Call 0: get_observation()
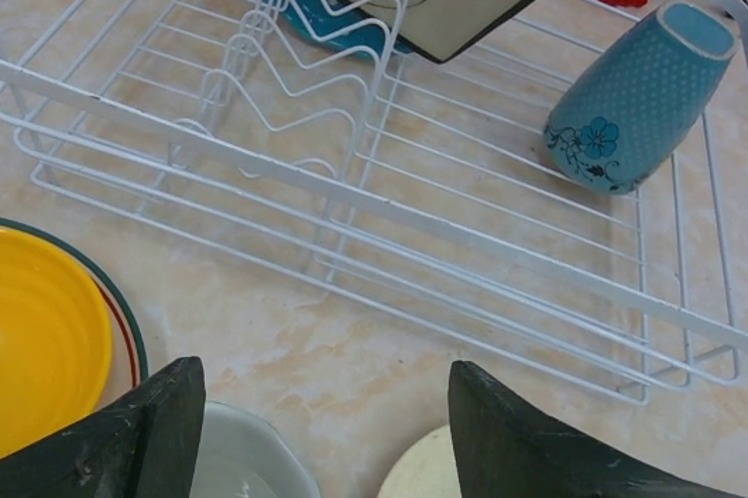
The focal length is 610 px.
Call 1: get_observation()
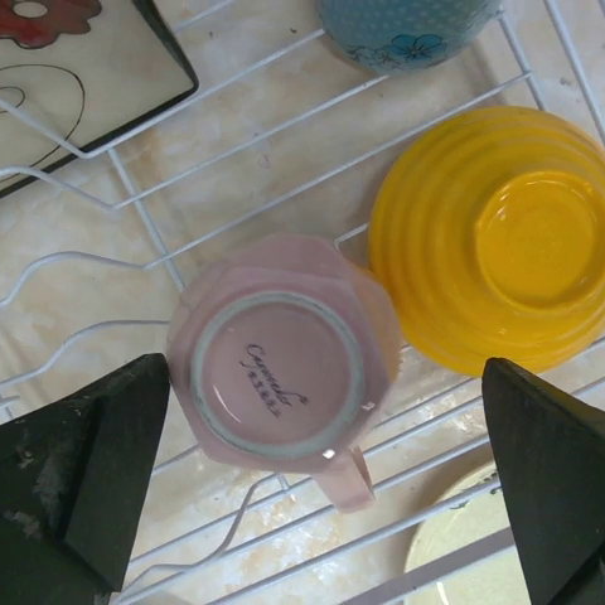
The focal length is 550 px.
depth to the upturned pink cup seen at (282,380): 14.4 centimeters
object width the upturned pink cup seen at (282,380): 6.2 centimeters
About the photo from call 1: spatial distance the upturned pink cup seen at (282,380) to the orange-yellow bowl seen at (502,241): 11.2 centimeters
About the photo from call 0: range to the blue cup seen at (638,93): 36.9 centimeters
